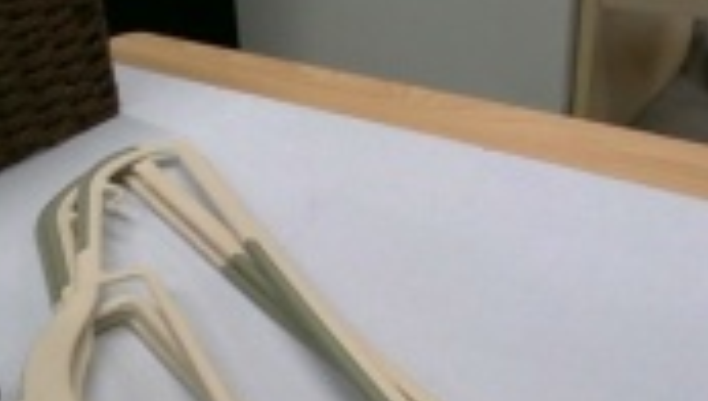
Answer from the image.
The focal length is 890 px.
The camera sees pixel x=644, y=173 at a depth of 51 centimeters.
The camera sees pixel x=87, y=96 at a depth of 55 centimeters.
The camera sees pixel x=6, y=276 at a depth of 42 centimeters.
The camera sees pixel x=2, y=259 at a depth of 43 centimeters.
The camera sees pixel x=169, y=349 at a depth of 36 centimeters.
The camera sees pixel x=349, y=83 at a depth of 64 centimeters.
